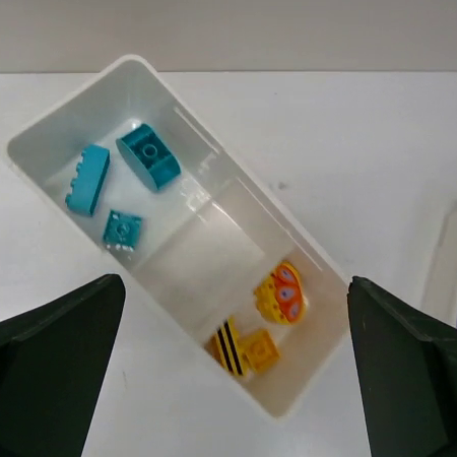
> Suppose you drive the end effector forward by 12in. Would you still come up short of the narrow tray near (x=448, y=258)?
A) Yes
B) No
B)
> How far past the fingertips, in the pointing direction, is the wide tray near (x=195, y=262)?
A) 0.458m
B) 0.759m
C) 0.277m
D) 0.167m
D)
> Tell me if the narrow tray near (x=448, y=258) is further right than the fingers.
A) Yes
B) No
A)
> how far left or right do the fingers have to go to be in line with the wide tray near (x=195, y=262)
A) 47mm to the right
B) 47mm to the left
B)
